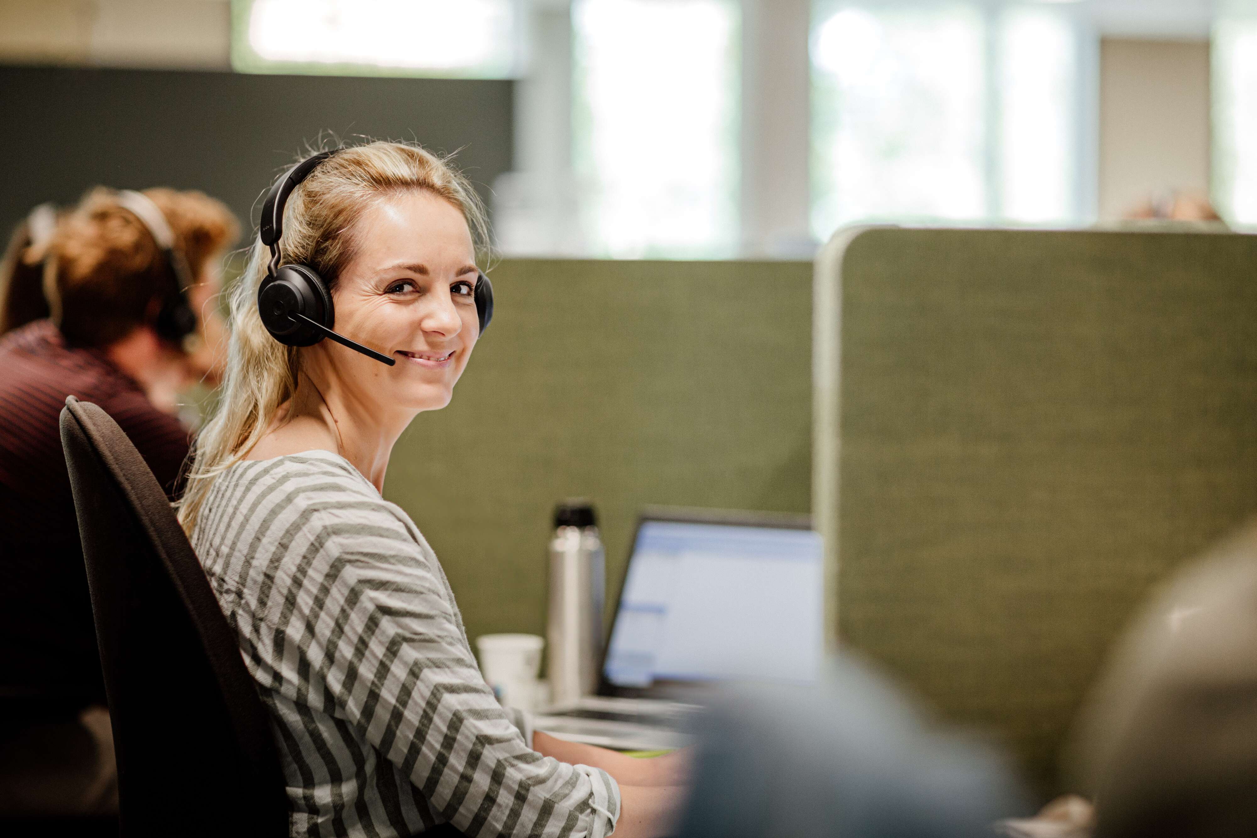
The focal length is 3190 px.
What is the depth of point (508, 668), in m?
4.095
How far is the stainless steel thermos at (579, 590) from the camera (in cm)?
409.8
